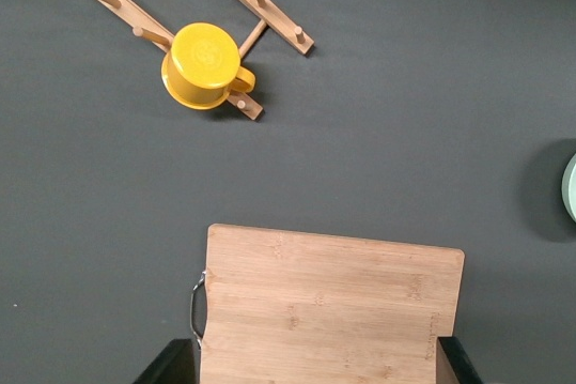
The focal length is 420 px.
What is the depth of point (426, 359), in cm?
54.8
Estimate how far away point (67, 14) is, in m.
0.499
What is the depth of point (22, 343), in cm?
55.9
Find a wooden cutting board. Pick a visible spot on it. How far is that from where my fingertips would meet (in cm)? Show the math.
Where the fingertips would meet: at (317, 364), depth ≈ 16.4 cm
Wooden cutting board: at (324, 321), depth ≈ 54.4 cm
Forward = object depth - fingertip depth = 54.4 - 16.4 = 38.0 cm
Right of the fingertips ≈ -1.4 cm
Down from the fingertips ≈ 8.7 cm
Total distance = sqrt(forward^2 + right^2 + down^2) = sqrt(38.0^2 + (-1.4)^2 + 8.7^2) = 39.0 cm
